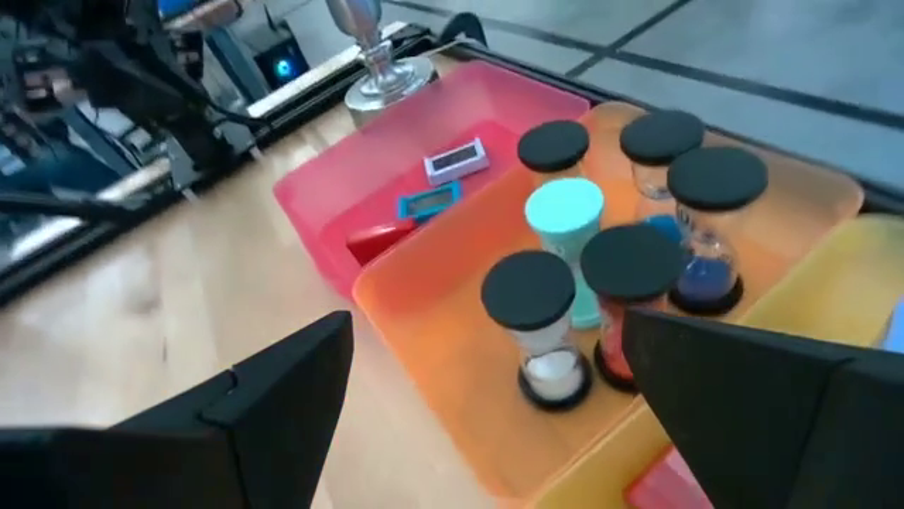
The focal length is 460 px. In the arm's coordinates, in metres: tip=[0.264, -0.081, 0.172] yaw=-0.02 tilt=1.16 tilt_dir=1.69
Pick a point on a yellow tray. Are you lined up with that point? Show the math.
Yellow tray: pixel (848, 283)
Where the gripper would land if lowered straight down: (564, 491)
Error right in the picture ≈ 0.169 m
Error up in the picture ≈ 0.101 m
Picture right, in the arm's axes = (cos(yaw), sin(yaw)) = (cos(-0.02), sin(-0.02)) = (1.000, -0.020)
Picture up, in the arm's axes = (-sin(yaw), cos(yaw)) = (0.020, 1.000)
Move = error right * picture right + error up * picture up = 0.169 * (1.000, -0.020) + 0.101 * (0.020, 1.000) = (0.171, 0.098) m
Goal = tip + move = (0.264, -0.081) + (0.171, 0.098) = (0.435, 0.017) m
Distance to move = sqrt(0.171^2 + 0.098^2) = 0.197 m
Lined up (within 0.02 m)? 0.197 >= 0.02, so no
